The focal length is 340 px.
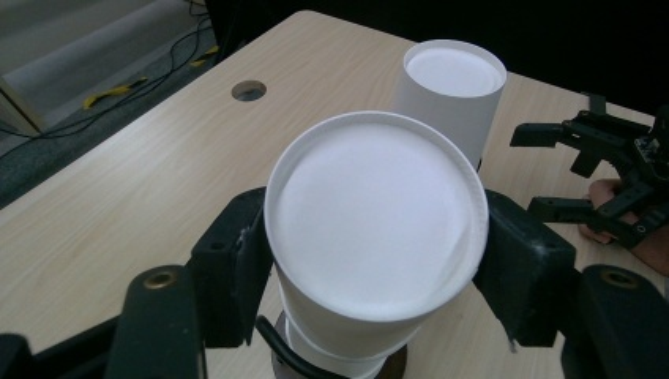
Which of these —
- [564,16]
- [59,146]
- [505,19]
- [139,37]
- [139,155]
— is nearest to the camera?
[139,155]

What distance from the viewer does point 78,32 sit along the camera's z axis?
136.1 cm

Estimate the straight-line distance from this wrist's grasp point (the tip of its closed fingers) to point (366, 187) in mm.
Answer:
27

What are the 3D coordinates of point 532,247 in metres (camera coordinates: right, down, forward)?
(0.040, 0.012, 0.069)

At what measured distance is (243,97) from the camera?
0.476 metres

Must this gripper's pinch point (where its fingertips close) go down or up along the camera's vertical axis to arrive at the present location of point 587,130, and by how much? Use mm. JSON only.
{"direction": "up", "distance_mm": 58}

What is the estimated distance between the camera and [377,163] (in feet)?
0.290

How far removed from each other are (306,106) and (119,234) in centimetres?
26.8

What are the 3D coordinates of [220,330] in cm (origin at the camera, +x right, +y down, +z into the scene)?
(-2.4, 3.1, 7.3)

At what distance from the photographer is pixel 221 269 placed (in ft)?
0.225

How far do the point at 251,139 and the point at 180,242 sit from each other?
15.1 cm

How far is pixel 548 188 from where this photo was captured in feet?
1.238

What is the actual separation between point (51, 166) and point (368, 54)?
1.401 metres

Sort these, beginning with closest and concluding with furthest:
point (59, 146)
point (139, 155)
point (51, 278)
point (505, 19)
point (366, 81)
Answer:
point (51, 278) → point (139, 155) → point (366, 81) → point (505, 19) → point (59, 146)

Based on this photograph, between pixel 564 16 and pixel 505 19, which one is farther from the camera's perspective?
pixel 505 19

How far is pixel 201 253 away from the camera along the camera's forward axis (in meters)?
0.068

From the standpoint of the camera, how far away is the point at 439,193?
86mm

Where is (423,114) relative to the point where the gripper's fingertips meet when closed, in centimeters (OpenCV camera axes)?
(3.6, -4.5, 6.3)

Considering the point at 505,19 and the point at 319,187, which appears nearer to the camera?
the point at 319,187

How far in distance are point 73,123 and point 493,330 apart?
177.9 centimetres

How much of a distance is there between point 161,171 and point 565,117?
516mm

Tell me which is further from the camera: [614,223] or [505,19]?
[505,19]

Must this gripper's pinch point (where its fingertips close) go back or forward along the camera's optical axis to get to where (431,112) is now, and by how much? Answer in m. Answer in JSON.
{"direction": "forward", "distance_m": 0.060}

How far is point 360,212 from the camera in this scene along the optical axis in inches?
3.29

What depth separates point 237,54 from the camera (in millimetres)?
542

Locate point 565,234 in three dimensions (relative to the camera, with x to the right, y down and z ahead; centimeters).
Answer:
(23.6, 4.6, 34.5)

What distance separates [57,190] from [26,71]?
1504mm
